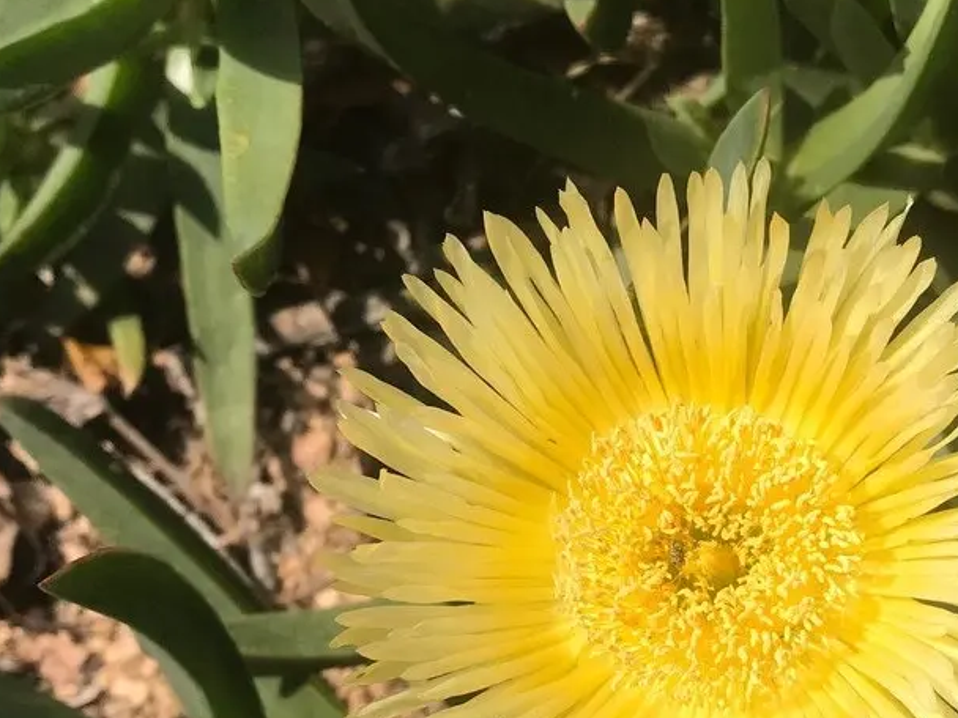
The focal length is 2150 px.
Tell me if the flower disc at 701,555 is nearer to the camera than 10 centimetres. no
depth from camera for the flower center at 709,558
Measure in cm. 25.8 centimetres
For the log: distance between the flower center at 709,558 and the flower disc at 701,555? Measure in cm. 0.1 centimetres
